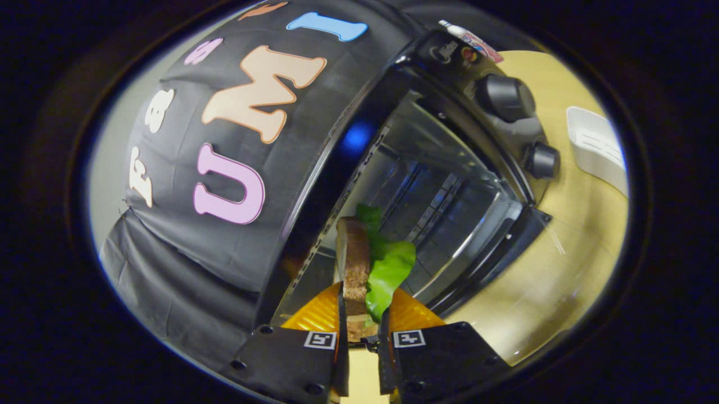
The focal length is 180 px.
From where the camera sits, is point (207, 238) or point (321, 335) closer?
point (321, 335)

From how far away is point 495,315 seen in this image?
0.120 m

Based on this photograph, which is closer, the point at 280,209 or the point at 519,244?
the point at 519,244

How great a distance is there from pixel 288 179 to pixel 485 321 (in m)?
0.614

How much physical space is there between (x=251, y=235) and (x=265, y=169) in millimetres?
295

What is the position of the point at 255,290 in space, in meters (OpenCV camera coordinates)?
(-0.534, 0.462, 0.710)

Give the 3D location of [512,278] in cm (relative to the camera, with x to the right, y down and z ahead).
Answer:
(15.2, 8.1, 12.8)

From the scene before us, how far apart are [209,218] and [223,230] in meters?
0.082

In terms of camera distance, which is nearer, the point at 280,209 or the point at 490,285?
the point at 490,285

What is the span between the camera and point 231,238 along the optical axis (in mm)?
580

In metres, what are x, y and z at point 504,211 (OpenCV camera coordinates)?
(0.144, 0.003, 0.149)

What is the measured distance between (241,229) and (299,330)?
2.187ft

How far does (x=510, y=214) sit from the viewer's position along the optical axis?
0.461ft

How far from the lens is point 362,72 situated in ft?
1.441

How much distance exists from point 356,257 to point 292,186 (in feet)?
1.709

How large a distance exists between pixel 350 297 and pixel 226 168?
0.611m

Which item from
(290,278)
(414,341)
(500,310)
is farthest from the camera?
(500,310)

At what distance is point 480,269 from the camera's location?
149mm

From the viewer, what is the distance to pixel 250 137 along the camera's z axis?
1.472 feet

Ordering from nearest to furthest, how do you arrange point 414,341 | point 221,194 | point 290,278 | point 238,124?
point 414,341 → point 290,278 → point 238,124 → point 221,194

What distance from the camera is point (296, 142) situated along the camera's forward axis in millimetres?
503

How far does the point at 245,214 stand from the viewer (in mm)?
556

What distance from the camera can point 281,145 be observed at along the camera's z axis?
19.46 inches
